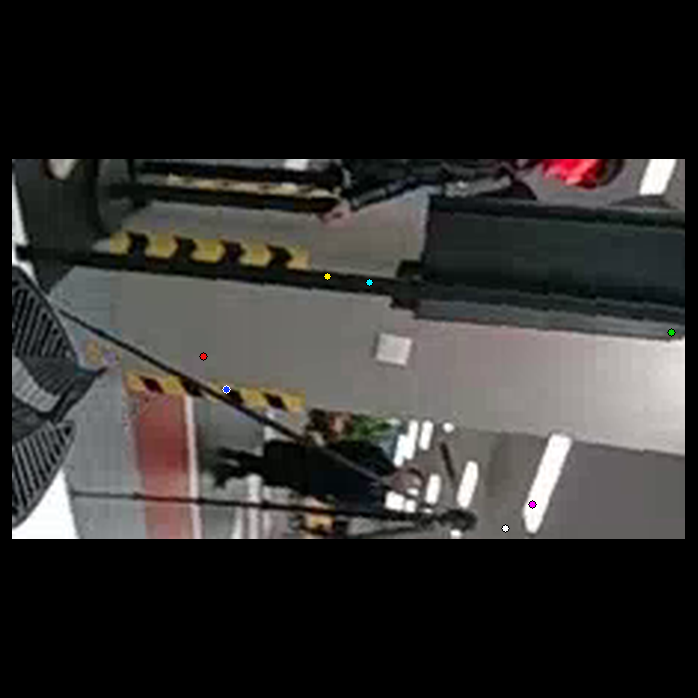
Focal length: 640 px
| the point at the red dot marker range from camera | 2.75 metres |
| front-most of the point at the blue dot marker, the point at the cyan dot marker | the point at the cyan dot marker |
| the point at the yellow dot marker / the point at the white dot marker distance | 5.18 metres |
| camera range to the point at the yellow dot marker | 1.67 metres |
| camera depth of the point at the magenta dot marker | 5.53 metres |
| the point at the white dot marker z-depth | 6.23 metres |
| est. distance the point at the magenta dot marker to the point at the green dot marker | 4.05 metres |
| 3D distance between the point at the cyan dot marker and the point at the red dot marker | 1.30 metres |
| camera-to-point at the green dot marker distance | 1.78 metres |
